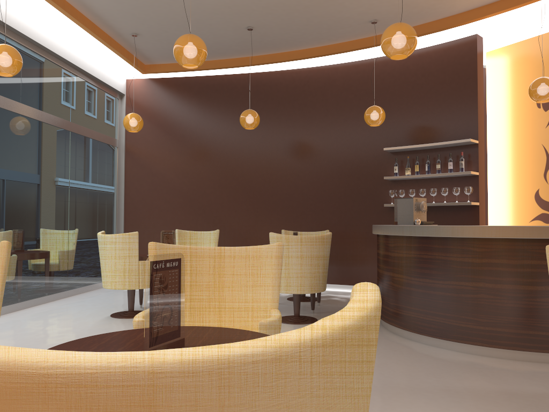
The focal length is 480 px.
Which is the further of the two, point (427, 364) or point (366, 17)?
point (366, 17)

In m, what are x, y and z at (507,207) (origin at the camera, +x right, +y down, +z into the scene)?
(3.49, 0.02, 7.11)

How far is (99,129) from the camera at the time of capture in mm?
8083

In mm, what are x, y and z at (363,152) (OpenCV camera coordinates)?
(1457, -870, 7758)

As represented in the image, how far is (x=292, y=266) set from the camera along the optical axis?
515 centimetres

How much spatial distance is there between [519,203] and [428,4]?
3.12m

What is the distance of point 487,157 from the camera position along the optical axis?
8167 millimetres

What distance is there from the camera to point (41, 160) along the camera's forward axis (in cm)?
650

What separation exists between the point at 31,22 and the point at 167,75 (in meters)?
2.97

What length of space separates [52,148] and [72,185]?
709 millimetres

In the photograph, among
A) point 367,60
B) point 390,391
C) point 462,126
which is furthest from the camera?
point 367,60

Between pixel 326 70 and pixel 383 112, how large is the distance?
187 centimetres

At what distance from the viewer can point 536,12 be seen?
6.22 meters

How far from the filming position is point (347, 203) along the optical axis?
786cm

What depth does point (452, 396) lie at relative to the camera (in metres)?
3.09

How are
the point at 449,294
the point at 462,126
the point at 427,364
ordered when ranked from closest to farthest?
1. the point at 427,364
2. the point at 449,294
3. the point at 462,126

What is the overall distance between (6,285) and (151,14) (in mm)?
4029

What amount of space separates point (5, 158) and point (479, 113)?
628cm

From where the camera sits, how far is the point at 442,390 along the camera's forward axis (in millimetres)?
3193

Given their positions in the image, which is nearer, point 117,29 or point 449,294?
point 449,294

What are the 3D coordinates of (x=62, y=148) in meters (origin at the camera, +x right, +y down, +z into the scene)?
(-3.12, -0.85, 7.02)

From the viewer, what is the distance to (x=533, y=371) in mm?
3601

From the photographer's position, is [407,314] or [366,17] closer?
[407,314]
